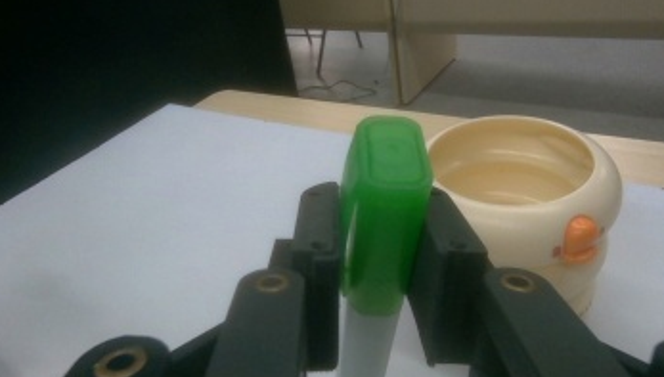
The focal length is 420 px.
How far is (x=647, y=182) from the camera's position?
33.5 cm

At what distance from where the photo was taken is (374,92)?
198.0 centimetres

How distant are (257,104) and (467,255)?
551 millimetres

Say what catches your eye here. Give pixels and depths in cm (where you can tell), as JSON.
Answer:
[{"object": "green cap", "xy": [385, 217], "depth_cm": 8.3}, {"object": "cup", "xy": [532, 196]}]

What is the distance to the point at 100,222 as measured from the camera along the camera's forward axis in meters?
0.402

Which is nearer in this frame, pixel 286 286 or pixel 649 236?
pixel 286 286

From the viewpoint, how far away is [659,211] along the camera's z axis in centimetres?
28.9

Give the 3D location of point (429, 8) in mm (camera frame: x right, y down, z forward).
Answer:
(357, -658, 1514)

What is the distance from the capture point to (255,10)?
4.362 ft

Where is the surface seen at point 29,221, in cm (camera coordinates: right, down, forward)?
(-31.4, 3.4, 42.8)

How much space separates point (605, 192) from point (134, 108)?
3.477 feet

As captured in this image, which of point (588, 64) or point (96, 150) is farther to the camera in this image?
point (588, 64)

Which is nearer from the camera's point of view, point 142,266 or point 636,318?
point 636,318

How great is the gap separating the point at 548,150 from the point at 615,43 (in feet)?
7.155

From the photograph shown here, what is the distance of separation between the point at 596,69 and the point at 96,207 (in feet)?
6.560

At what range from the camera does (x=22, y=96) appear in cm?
79.9

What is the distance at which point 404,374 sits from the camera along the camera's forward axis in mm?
231

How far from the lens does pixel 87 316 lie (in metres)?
0.309
